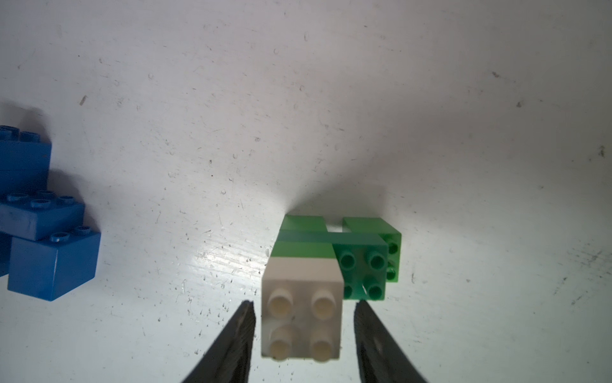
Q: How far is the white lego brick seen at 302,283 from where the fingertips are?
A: It's 20 mm.
